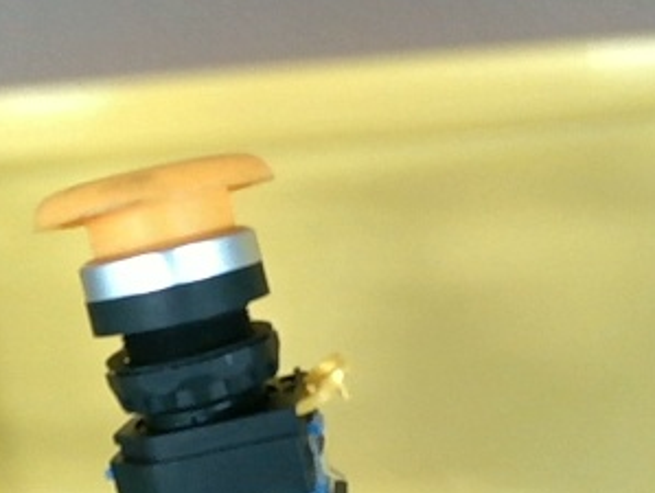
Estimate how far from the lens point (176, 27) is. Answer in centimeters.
22.6
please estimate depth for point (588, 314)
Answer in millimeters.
259
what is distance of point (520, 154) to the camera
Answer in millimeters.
244
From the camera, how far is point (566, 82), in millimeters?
220
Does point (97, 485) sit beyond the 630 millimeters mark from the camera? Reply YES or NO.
NO
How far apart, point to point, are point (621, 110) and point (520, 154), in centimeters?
2.9
